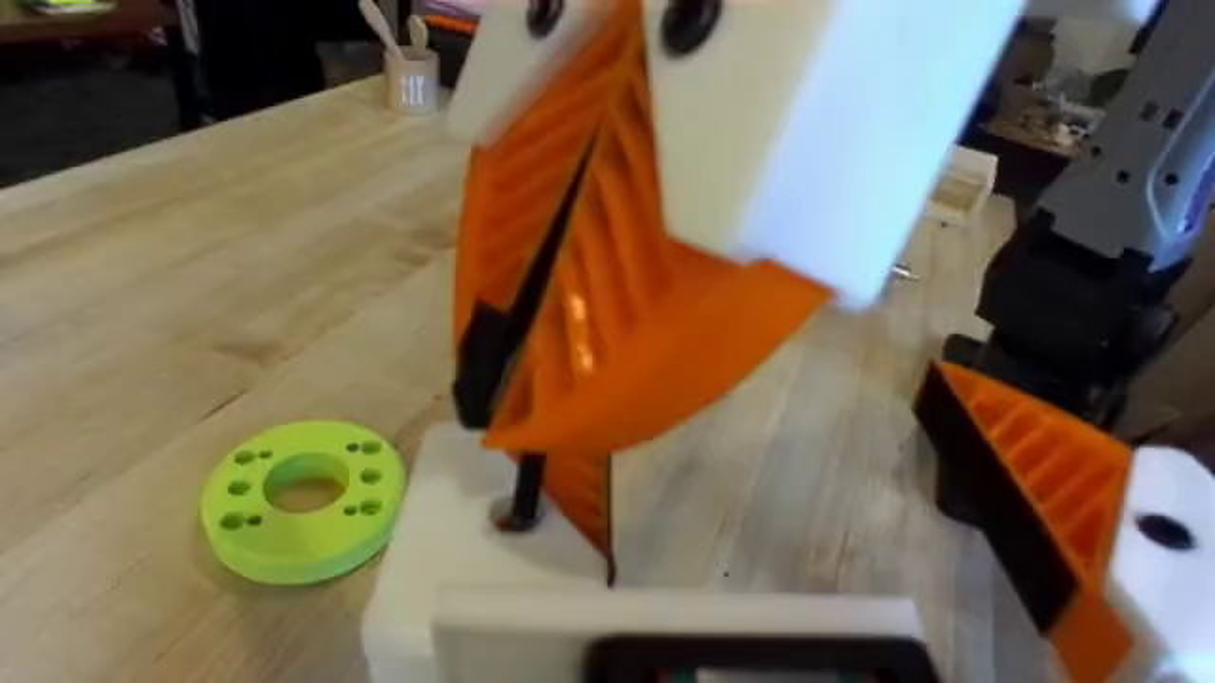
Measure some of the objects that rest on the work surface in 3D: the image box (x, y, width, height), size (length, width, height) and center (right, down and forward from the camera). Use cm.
lime green plastic ring: [201, 421, 205, 163], [8.3, 7.7, 2.4], [-13.7, 7.6, 31.6] cm

